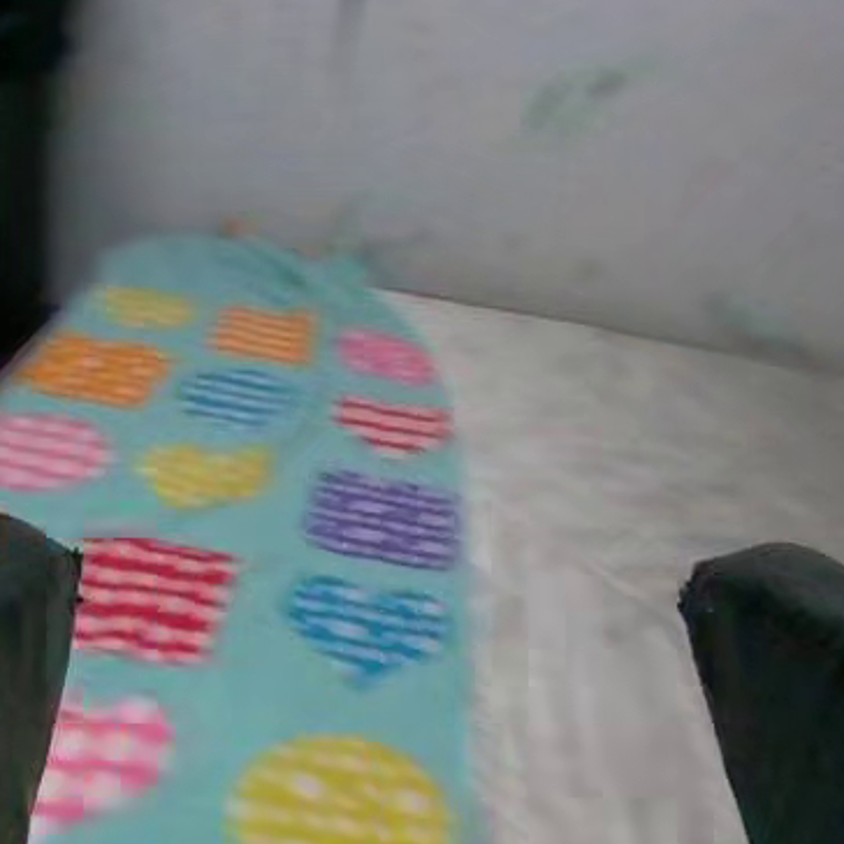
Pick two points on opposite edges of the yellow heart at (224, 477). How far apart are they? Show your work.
Physical size ≈ 11.0 cm
Endpoints: (147, 477), (270, 477)
Size in the image = 270 − 147 = 123 px
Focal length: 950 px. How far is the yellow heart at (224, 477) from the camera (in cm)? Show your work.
Distance = focal length × physical size / size in the image = 950 × 11.0 / 123 = 85.0 cm
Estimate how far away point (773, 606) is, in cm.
8.5
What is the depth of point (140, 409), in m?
0.923
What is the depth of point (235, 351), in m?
1.047
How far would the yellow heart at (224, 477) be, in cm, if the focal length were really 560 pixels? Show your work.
Distance = focal length × physical size / size in the image = 560 × 11.0 / 123 = 50.1 cm
